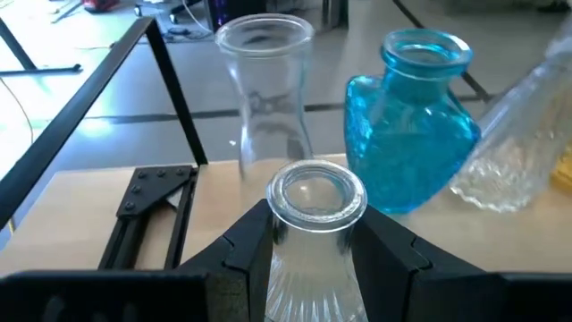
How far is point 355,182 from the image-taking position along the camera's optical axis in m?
0.100

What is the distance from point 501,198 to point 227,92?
1.991 metres

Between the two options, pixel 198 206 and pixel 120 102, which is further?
pixel 120 102

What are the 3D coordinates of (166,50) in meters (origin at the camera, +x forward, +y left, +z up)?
(0.193, 0.081, 0.076)

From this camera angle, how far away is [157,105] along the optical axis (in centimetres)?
197.9

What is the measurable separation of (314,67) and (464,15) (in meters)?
1.865

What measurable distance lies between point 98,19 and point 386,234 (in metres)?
3.986

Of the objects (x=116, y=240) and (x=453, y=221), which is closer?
(x=453, y=221)

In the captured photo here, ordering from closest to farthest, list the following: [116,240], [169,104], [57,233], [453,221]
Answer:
[453,221]
[116,240]
[57,233]
[169,104]

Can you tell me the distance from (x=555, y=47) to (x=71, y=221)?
0.397 metres

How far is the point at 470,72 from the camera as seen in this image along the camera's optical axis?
2136 millimetres

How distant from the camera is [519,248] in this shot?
0.206 meters

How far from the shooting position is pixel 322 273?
4.27 inches

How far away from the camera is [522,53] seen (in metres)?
2.316

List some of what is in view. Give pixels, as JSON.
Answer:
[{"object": "clear vase", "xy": [308, 227]}]

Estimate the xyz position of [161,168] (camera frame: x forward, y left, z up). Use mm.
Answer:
(299, 131, -5)

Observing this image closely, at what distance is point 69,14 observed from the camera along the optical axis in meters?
3.196

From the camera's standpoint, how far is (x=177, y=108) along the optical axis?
0.227m
